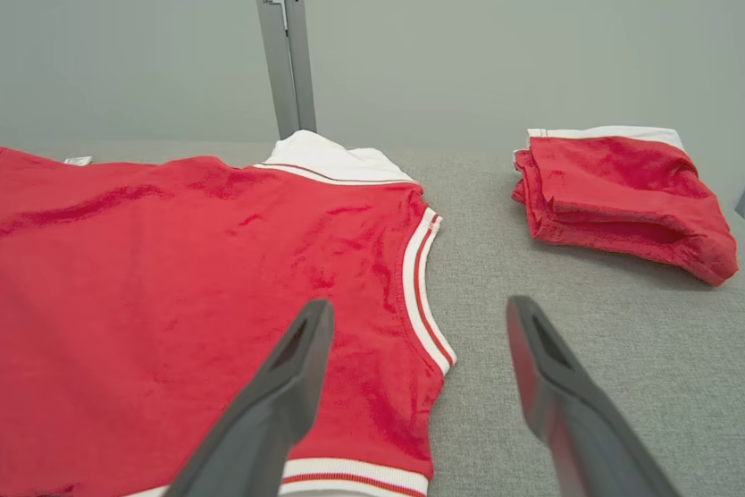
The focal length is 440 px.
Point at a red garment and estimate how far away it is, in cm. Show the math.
Position in the image: (611, 190)
Opposite edges: (515, 161), (722, 216)
Size in pixels = sqrt((722 - 515)**2 + (216 - 161)**2) = 214 px
True size ~ 16.3 cm
Depth = focal length * true size / size in pixels = 440 * 16.3 / 214 = 33.5 cm
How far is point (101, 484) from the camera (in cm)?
20.4
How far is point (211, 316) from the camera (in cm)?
27.6
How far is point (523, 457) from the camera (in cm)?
21.9
